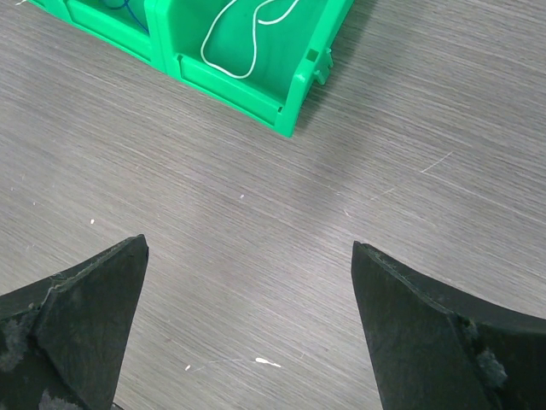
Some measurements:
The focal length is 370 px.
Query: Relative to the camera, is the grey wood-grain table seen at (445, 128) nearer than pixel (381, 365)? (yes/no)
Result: No.
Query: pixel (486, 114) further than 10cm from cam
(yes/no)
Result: Yes.
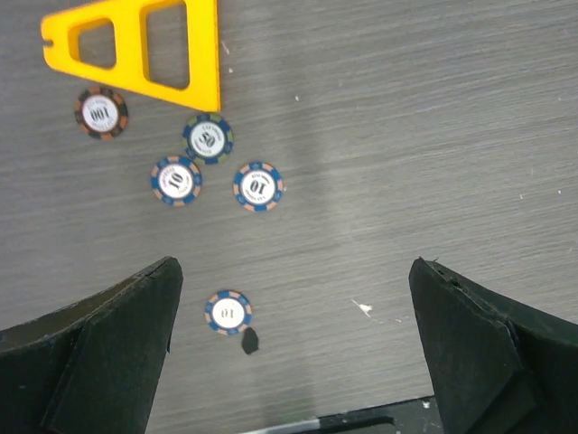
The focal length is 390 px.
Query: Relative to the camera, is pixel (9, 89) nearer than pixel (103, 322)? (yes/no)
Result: No.
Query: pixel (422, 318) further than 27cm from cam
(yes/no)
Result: No.
